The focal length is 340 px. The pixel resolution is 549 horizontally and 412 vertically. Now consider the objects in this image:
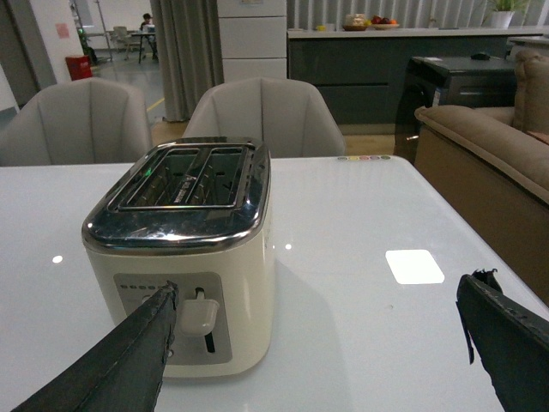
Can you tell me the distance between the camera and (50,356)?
1.275 ft

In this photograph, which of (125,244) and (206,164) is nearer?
(125,244)

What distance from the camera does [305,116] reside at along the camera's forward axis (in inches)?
39.81

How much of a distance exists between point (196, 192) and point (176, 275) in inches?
3.97

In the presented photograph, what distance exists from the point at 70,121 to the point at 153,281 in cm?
100.6

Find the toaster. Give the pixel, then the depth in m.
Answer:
(185, 257), 0.249 m

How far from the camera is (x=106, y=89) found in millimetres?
1026

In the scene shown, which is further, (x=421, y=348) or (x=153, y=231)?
(x=421, y=348)

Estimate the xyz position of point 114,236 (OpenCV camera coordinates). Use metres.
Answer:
(-0.120, 0.020, 0.254)

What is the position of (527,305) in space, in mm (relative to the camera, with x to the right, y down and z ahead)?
(323, 123, 432)

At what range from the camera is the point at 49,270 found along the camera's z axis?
517 millimetres

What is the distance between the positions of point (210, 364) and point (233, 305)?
2.89 inches

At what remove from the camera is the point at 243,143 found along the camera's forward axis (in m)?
0.43

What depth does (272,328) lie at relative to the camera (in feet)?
1.36

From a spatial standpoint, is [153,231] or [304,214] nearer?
[153,231]

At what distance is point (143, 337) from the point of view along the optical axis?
3.11 inches

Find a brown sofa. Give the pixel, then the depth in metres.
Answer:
(488, 163), 1.191 metres

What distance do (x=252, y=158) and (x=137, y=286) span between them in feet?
0.62

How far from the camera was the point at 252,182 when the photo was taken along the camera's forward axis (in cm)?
32.9
